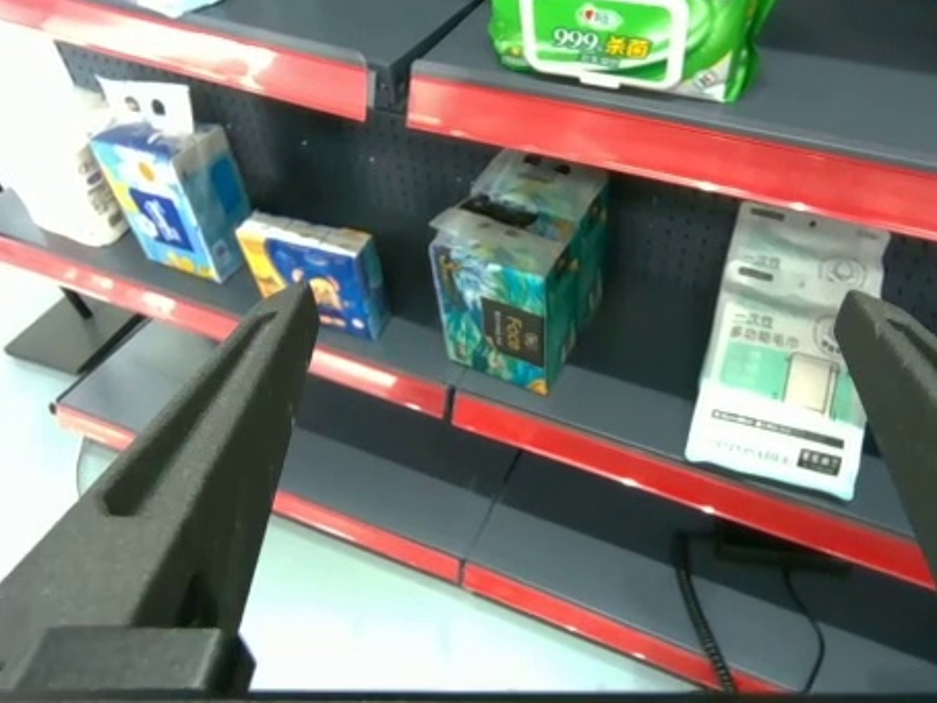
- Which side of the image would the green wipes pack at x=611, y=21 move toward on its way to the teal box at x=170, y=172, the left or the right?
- Left.
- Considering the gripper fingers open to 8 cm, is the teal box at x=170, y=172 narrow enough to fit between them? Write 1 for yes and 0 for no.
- 0
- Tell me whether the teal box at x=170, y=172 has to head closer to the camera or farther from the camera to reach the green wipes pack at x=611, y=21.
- Closer.
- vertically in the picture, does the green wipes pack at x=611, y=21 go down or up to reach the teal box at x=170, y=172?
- Down.
